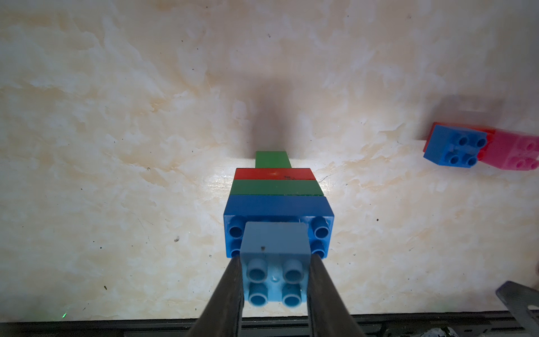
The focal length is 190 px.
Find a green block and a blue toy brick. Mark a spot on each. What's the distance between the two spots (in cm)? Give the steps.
Green block: pixel (270, 159), depth: about 18.1 cm
Blue toy brick: pixel (455, 144), depth: about 16.3 cm
Offset in the image plane: about 16.1 cm
Depth offset = 18.1 - 16.3 = 1.8 cm
Straight-line distance = sqrt(offset in the image plane^2 + depth offset^2) = sqrt(16.1^2 + 1.8^2) = 16.2 cm
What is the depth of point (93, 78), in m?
0.161
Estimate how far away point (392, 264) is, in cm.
27.3
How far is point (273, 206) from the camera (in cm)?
11.5
